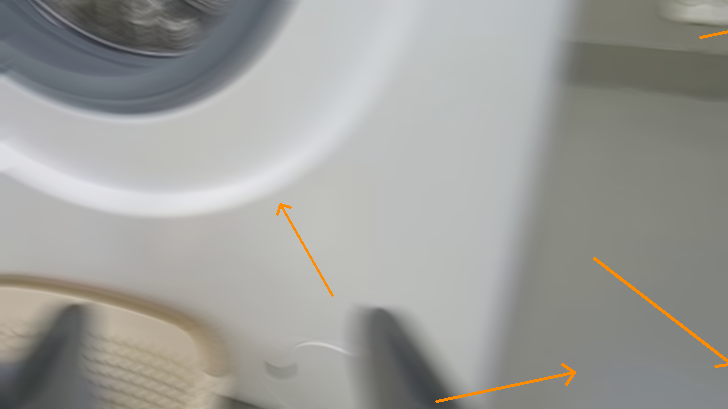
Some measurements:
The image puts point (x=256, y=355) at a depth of 55.1 centimetres.
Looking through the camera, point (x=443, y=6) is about 34.1 centimetres away.
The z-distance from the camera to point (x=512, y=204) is 39.4 centimetres.
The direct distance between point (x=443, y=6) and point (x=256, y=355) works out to 32.9 centimetres.
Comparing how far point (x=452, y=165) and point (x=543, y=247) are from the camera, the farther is point (x=543, y=247).
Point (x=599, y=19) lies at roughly 116.8 centimetres from the camera.
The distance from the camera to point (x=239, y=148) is 45.0 centimetres.
